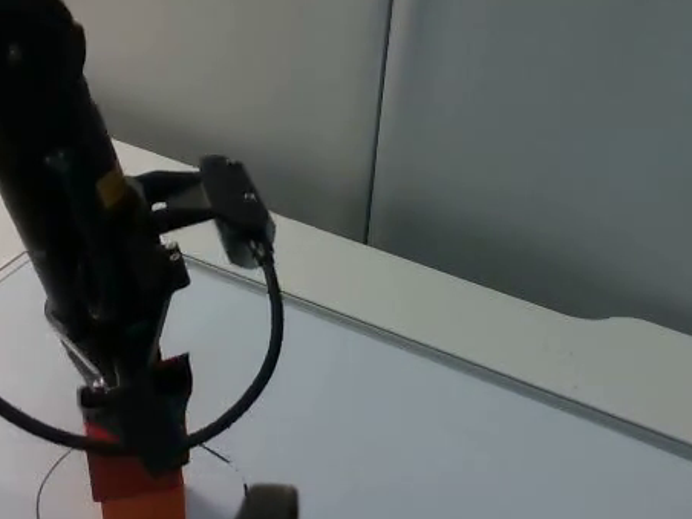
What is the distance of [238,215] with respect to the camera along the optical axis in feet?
1.547

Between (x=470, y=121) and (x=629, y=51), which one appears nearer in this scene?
(x=629, y=51)

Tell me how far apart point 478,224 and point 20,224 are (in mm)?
531

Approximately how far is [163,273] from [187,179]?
0.056 meters

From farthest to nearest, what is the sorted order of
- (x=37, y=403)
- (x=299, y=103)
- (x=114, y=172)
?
1. (x=299, y=103)
2. (x=37, y=403)
3. (x=114, y=172)

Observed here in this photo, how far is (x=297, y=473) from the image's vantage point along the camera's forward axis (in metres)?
0.627

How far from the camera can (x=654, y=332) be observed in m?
0.799

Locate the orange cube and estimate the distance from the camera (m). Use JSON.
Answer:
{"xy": [144, 513], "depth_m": 0.549}

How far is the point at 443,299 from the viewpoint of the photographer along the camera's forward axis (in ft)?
2.661

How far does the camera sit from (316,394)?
69.2cm

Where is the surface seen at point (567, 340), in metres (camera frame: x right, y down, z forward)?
(0.183, 0.068, 0.780)

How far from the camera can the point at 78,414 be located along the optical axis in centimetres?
65.5

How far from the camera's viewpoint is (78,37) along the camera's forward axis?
0.375 meters

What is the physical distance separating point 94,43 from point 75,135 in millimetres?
634

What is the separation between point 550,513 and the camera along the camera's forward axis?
0.621 m

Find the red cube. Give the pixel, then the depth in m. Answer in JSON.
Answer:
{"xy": [126, 466], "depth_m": 0.521}

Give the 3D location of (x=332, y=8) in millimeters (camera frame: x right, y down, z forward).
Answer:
(-12, -217, 822)

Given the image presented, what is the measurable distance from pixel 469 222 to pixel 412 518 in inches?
13.60

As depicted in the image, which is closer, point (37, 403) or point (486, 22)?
point (37, 403)
